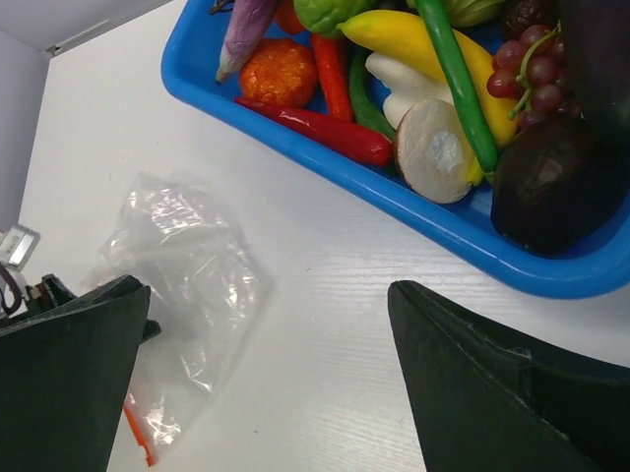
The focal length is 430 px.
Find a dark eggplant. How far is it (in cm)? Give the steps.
Pixel: (562, 176)
Opposite edges: (506, 147), (600, 226)
Size in the image = √((600 − 506)² + (226 − 147)²) = 123 px
True size ≈ 7.2 cm
Distance = focal length × true size / size in the image = 430 × 7.2 / 123 = 25.2 cm
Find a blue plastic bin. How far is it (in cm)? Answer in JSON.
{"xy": [611, 258], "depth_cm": 18.3}
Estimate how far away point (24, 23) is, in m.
0.779
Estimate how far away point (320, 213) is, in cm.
41.6
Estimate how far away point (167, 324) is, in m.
0.504
